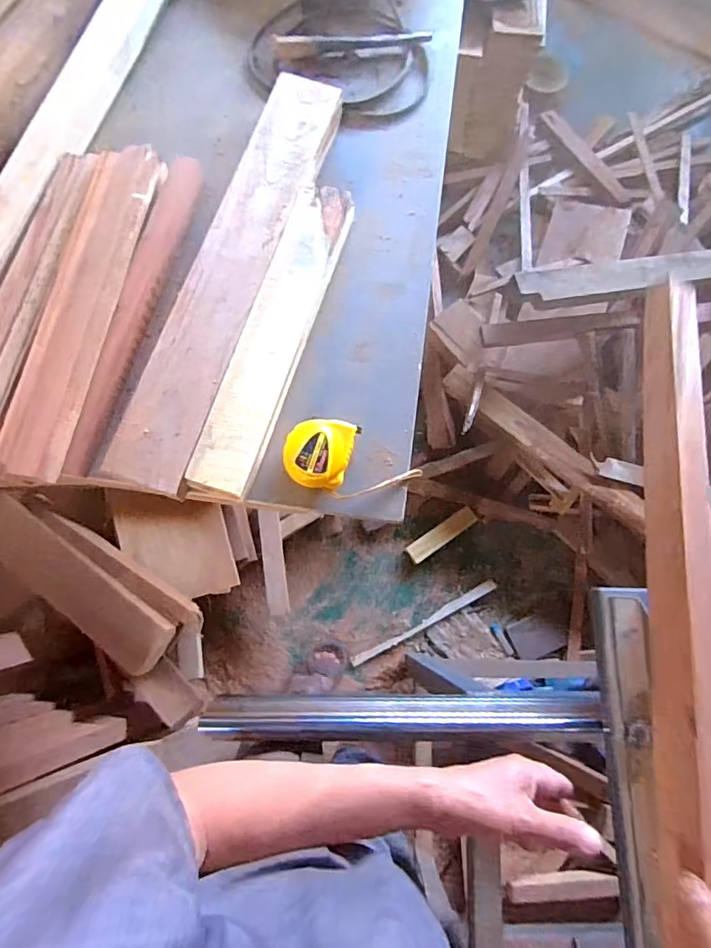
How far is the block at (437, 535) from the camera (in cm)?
138.6
